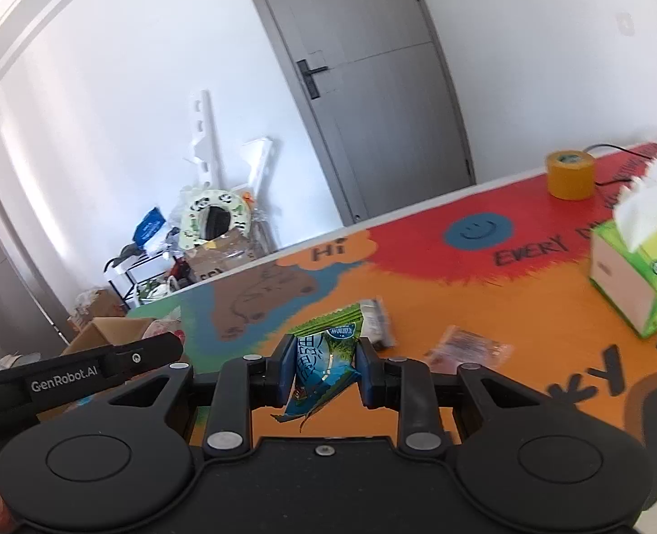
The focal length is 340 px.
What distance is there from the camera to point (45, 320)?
82.06 inches

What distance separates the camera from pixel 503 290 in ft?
1.014

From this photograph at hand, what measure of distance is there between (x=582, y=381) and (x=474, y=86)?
1.605 metres

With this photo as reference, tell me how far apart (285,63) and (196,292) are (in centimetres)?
151.7

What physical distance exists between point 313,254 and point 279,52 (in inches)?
60.50

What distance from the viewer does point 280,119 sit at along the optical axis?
68.18 inches

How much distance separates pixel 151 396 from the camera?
0.254 feet

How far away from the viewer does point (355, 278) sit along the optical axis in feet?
1.402

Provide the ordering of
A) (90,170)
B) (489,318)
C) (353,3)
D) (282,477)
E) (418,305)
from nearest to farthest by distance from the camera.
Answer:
(282,477) → (489,318) → (418,305) → (353,3) → (90,170)

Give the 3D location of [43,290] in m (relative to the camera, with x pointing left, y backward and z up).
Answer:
(2.349, -2.061, -0.206)

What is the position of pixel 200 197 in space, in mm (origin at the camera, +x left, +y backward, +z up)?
(635, -1581, 342)

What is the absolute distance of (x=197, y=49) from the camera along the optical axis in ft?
4.914

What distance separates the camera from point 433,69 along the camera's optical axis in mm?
1591

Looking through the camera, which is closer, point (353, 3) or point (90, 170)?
point (353, 3)

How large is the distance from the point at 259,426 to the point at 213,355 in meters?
0.165

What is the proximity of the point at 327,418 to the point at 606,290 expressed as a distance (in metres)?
0.278

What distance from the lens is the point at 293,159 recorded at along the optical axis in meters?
1.847

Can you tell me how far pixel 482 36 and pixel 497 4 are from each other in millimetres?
238

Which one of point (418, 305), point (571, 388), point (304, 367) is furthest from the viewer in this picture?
point (418, 305)

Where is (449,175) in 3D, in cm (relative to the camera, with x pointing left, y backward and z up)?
(-72.8, -190.6, 55.0)

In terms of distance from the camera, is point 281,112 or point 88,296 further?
point 88,296

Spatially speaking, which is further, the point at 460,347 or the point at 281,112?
the point at 281,112

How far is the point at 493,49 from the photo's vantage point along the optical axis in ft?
3.362
